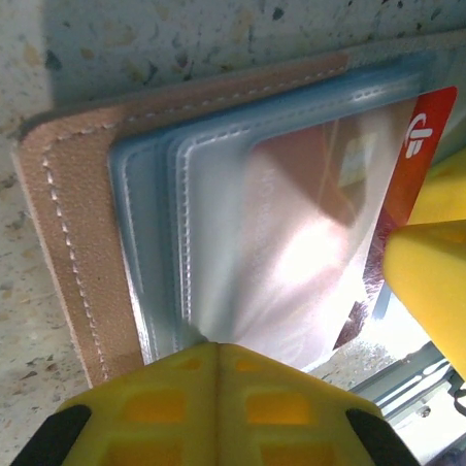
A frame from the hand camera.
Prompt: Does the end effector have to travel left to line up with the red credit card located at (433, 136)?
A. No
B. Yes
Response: A

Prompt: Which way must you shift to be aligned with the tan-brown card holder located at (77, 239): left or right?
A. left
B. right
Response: A

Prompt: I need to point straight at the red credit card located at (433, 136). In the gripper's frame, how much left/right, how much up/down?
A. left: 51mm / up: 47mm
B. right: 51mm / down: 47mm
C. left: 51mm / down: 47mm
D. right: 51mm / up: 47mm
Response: D

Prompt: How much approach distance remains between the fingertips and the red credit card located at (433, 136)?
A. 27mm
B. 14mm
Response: A

